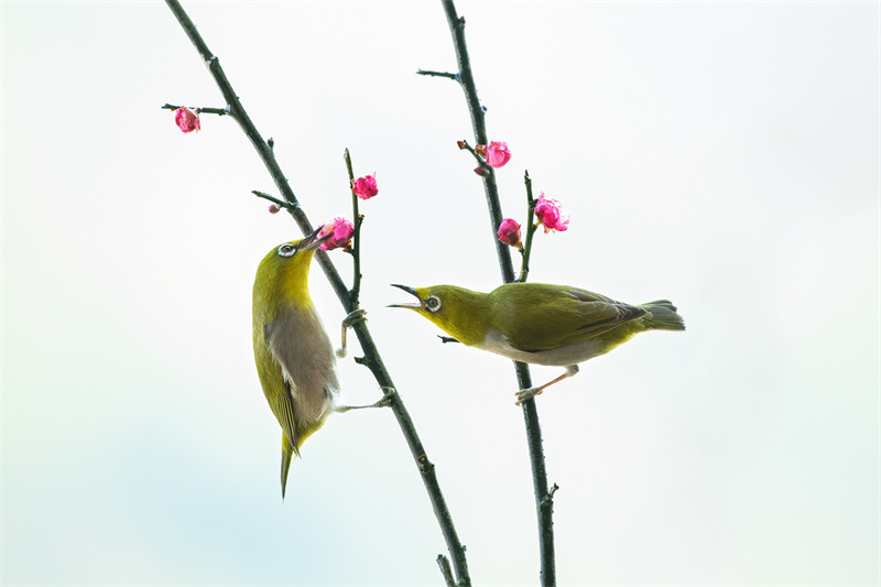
(1) Longest side of the thin twig at (355, 236) — how long?
Solution: 5.2 centimeters
(2) Does the thin twig at (355, 236) or the yellow-green bird at (540, 323) sit farther from the camera?
Solution: the yellow-green bird
(3) Tell me how long the yellow-green bird at (540, 323) is, end to end.
Solution: 11.2 centimeters
